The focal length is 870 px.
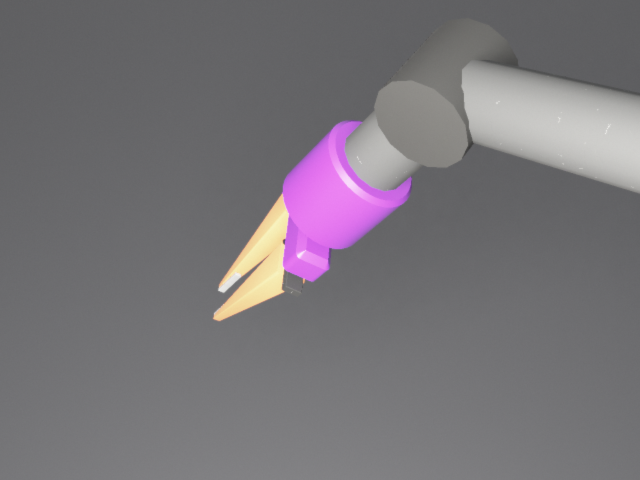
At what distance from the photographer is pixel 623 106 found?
39.4 centimetres

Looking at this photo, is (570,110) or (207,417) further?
(207,417)

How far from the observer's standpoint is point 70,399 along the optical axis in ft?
3.032

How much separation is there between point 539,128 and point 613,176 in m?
0.043

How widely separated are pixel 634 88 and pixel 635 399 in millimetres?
501

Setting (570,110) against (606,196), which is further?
(606,196)

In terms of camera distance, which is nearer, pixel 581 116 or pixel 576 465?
pixel 581 116

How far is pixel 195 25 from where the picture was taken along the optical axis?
1.347m

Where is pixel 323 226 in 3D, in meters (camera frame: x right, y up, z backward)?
(0.002, 0.008, -0.540)

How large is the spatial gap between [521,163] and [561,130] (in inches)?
28.61

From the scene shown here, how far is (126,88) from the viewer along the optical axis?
125.6cm

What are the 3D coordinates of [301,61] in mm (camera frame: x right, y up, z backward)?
(-27, 263, -1278)

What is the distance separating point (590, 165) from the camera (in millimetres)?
406

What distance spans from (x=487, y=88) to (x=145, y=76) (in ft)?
2.991

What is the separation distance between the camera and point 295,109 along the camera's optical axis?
1.209 meters

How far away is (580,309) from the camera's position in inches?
38.16

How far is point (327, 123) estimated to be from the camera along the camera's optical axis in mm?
1188

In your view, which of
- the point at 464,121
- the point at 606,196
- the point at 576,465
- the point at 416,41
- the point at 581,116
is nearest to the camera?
the point at 581,116

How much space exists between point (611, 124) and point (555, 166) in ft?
0.146

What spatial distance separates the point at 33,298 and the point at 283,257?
0.551m

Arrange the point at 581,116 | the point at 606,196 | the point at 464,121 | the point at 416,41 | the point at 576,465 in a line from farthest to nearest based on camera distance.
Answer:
1. the point at 416,41
2. the point at 606,196
3. the point at 576,465
4. the point at 464,121
5. the point at 581,116

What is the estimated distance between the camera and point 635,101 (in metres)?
0.394

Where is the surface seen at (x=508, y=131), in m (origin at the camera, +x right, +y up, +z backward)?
(0.095, 0.054, -0.435)
